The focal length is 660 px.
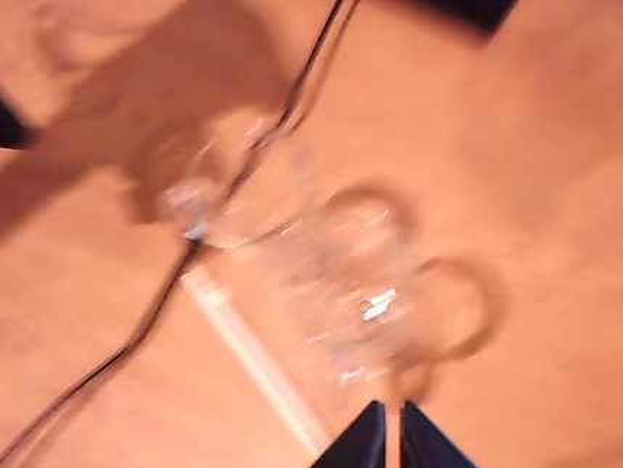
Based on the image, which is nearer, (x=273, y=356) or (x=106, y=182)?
(x=273, y=356)

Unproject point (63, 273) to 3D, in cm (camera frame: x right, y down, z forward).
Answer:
(-16.4, 2.7, 46.0)

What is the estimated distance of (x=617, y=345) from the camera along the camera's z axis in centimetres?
36.6

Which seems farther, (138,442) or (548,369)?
(138,442)

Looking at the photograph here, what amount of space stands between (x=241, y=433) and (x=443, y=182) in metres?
0.202

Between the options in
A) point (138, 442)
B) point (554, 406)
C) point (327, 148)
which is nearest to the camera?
point (554, 406)

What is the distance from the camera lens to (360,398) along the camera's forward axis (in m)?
0.387

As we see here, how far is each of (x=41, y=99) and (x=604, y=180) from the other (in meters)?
0.402

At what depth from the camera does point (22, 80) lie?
52.7cm

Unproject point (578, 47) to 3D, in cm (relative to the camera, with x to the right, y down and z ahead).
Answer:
(18.0, -12.7, 44.2)

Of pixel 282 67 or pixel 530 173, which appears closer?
pixel 530 173

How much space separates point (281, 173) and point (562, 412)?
0.775 feet

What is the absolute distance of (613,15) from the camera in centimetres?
44.5

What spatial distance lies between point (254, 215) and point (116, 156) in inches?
4.47

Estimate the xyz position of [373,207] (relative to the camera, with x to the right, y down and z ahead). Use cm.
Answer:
(4.1, -1.8, 43.2)

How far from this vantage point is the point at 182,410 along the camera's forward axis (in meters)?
0.408

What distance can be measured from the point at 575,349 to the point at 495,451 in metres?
0.076

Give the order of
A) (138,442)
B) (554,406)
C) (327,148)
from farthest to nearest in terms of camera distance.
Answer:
(327,148) > (138,442) > (554,406)

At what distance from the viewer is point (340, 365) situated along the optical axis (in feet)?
1.305

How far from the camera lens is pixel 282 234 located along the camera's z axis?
0.438m

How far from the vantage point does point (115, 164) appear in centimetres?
48.4

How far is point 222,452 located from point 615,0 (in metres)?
0.394

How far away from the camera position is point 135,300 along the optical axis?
44.2 cm
